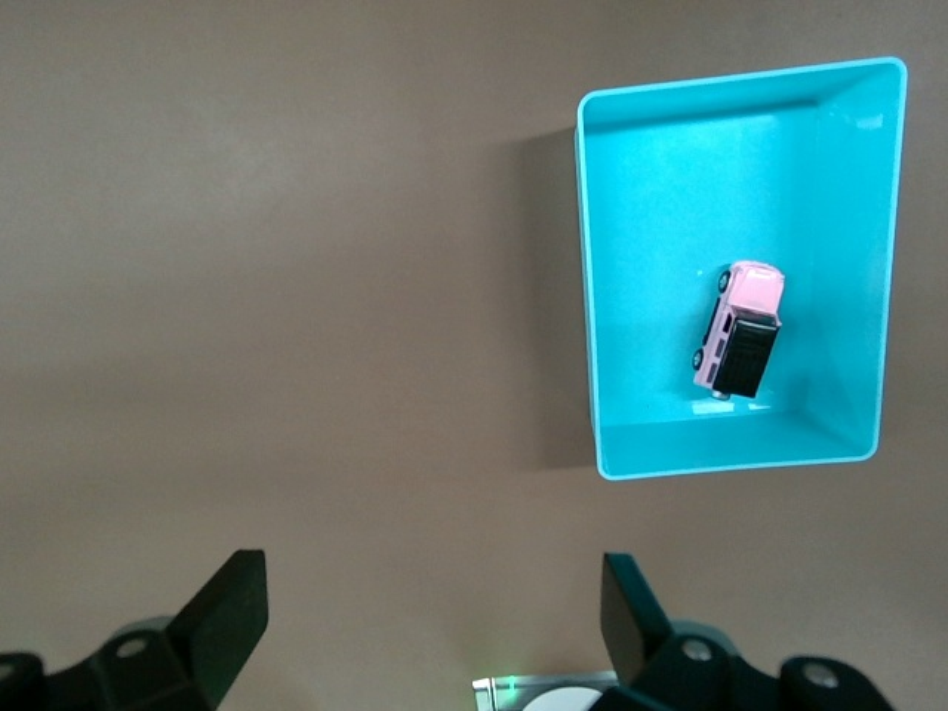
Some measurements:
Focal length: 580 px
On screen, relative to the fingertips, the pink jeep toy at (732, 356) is higher.
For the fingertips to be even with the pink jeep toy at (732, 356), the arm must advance 12.9 inches.
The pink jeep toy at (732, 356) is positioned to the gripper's right.
